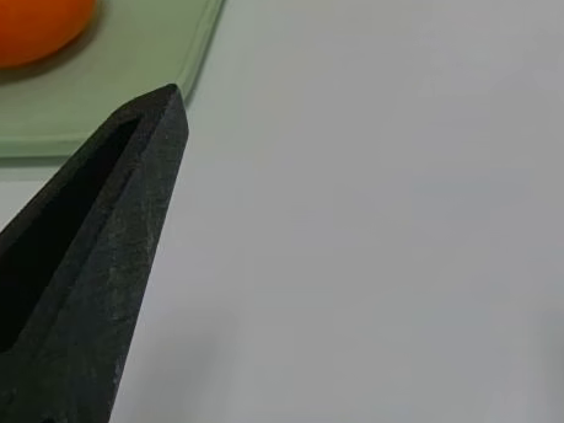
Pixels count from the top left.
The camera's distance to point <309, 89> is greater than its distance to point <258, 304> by 5.8cm.
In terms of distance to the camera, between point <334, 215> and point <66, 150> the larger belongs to point <66, 150>.
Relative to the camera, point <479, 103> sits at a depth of 26.5cm.
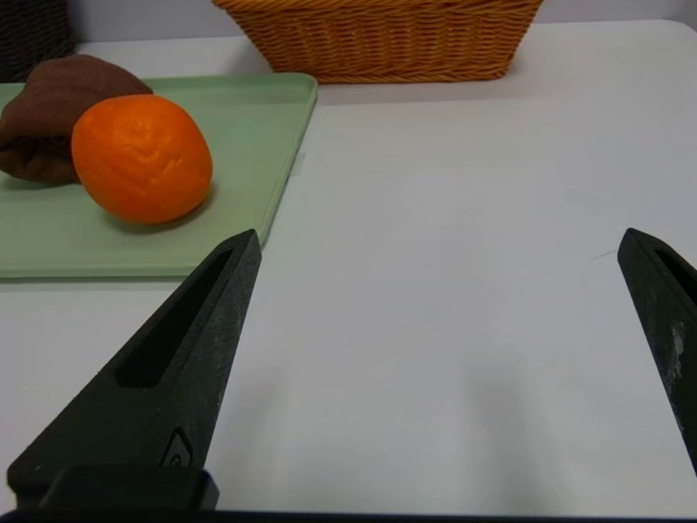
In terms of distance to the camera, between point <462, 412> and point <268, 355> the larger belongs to point <268, 355>.
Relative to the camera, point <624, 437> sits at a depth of 17.8cm.
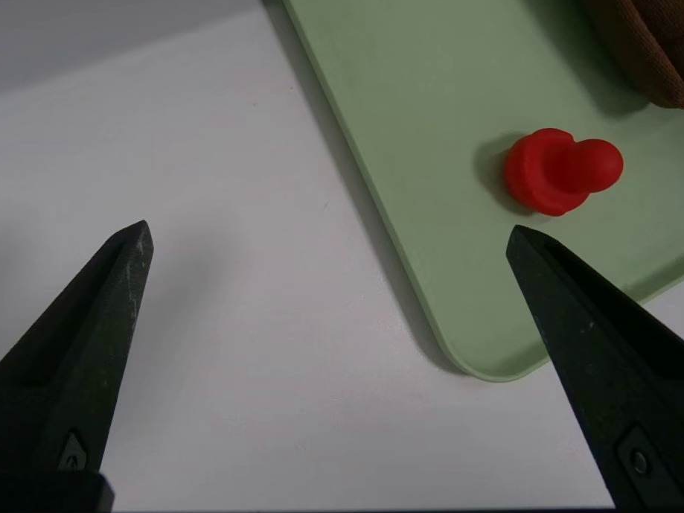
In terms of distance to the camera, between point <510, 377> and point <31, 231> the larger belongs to point <510, 377>.
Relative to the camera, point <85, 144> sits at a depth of 21.0cm.
